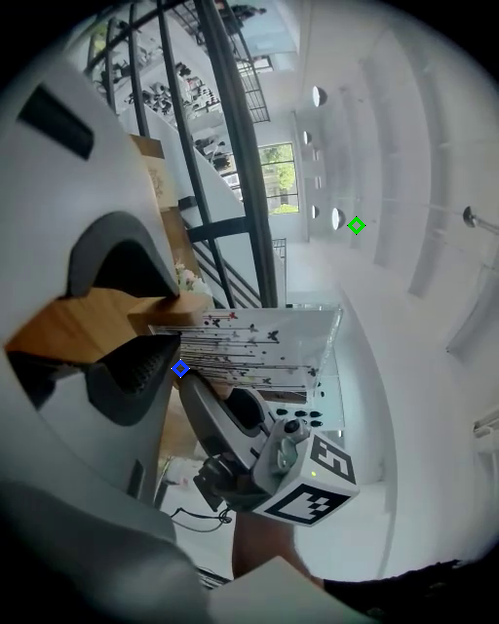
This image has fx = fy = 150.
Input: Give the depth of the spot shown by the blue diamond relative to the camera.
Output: about 12.0 cm
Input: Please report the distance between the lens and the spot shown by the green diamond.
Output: about 365.8 cm
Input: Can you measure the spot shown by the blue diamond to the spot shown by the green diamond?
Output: about 566.2 cm
